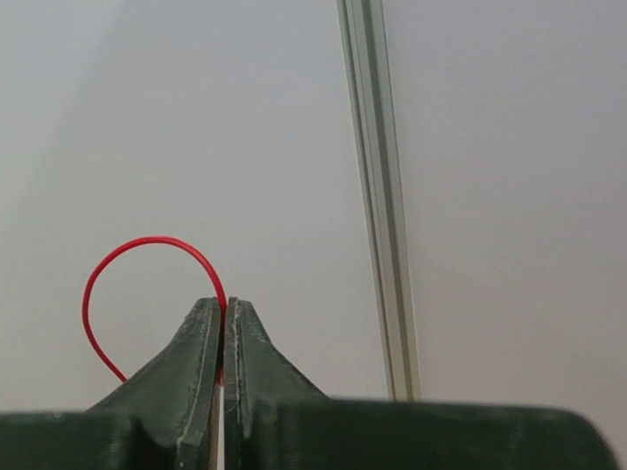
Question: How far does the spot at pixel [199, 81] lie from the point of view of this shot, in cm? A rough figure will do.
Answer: It's roughly 51 cm from the lens.

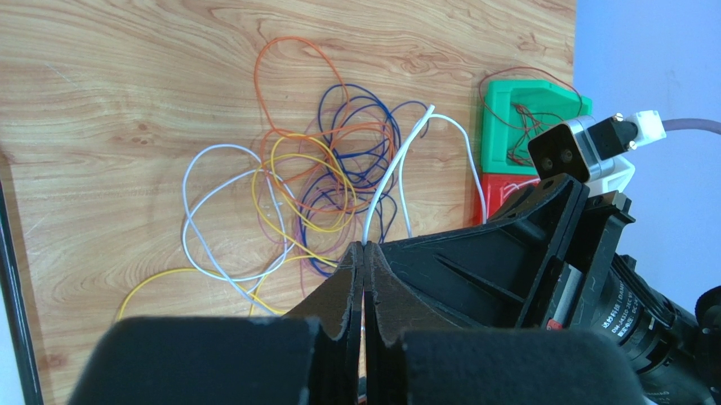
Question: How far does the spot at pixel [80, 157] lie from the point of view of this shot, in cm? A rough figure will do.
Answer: It's roughly 25 cm from the lens.

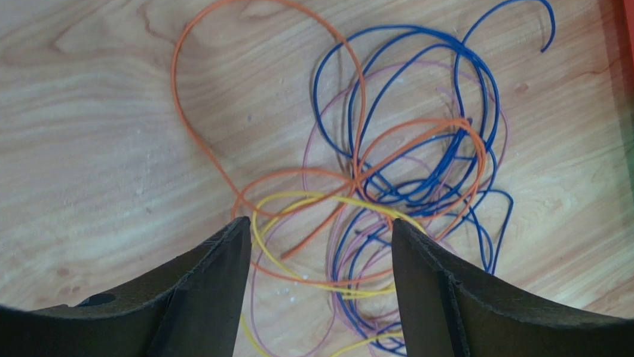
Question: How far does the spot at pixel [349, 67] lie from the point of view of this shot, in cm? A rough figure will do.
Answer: It's roughly 20 cm from the lens.

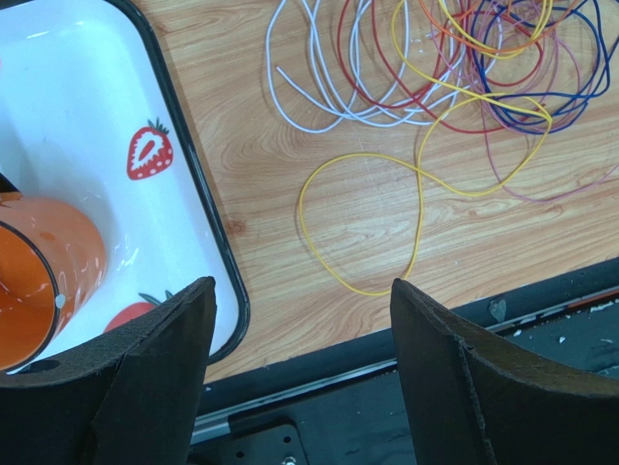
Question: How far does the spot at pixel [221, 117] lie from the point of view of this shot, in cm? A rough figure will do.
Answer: It's roughly 29 cm from the lens.

